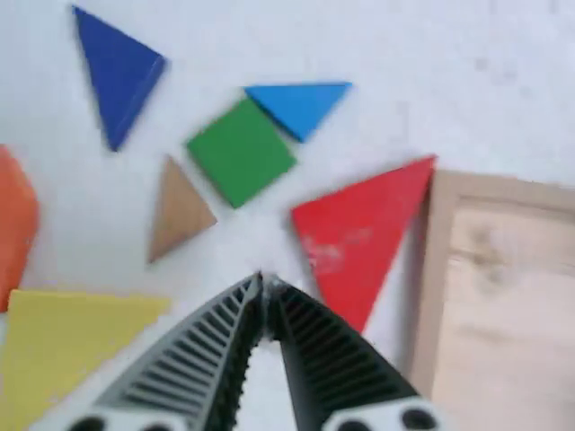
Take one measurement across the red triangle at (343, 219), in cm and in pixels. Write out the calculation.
Actual size ≈ 4.4 cm
Edge pixels: (305, 202), (399, 245)
Size in the image = sqrt((399 - 305)^2 + (245 - 202)^2) = 103 px
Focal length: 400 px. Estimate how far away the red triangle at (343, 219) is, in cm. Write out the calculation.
Depth = focal length * actual size / size in the image = 400 * 4.4 / 103 = 17.1 cm
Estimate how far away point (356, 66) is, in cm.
17.1
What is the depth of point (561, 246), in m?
0.17
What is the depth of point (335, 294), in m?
0.17
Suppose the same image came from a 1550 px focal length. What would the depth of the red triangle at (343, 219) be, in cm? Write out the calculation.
Depth = focal length * actual size / size in the image = 1550 * 4.4 / 103 = 66.2 cm
